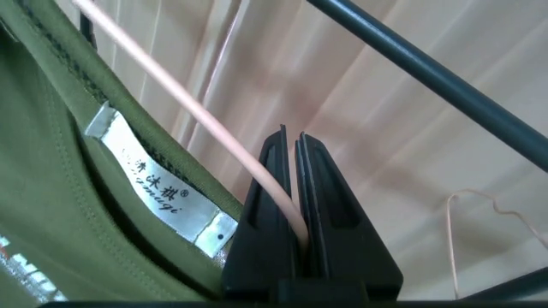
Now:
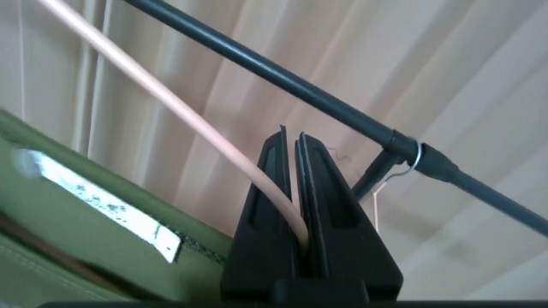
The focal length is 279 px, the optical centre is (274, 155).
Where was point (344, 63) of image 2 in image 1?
[518, 87]
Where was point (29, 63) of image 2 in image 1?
[159, 46]
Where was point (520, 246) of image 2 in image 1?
out of view
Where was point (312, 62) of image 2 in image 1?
[471, 79]
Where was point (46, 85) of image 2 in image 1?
[169, 68]
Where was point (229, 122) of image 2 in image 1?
[345, 131]
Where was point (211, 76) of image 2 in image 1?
[339, 80]
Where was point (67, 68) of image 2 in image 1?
[191, 54]
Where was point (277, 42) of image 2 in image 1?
[432, 52]
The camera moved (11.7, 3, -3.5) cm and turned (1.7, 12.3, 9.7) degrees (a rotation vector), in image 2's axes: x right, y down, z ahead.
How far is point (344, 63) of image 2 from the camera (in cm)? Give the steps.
In image 1: (518, 87)
Lens distortion: small
Without the rotation = (518, 87) rotated by (-1.7, -12.3, -9.7) degrees = (415, 75)
Disparity in x = 415 - 344 = 71 px
Pixels from centre = 415 - 274 = 141 px
Depth = (focal length · move right - pixels from centre · move ahead) / disparity = (279 · 11.7 - 141 · (-3.5)) / 71 = (3264.3 - (-493.5)) / 71 = 3757.8 / 71 = 52.9 cm
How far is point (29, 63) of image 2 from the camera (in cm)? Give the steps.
In image 1: (159, 46)
Lens distortion: too large to triangulate
Depth by eye ≈ 66.3 cm
